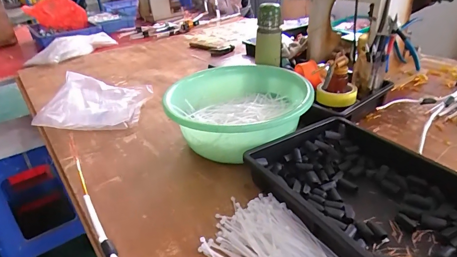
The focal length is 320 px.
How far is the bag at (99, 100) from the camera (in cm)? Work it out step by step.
Edge pixels: (32, 124), (152, 88)
Real size ≈ 33.3 cm
Size in pixels = √((152 − 32)² + (124 − 88)²) = 125 px
Depth = focal length × real size / size in pixels = 320 × 33.3 / 125 = 85.2 cm
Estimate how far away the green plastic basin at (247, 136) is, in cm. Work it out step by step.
Edge pixels: (162, 102), (313, 102)
Real size ≈ 33.2 cm
Size in pixels = 313 − 162 = 151 px
Depth = focal length × real size / size in pixels = 320 × 33.2 / 151 = 70.4 cm
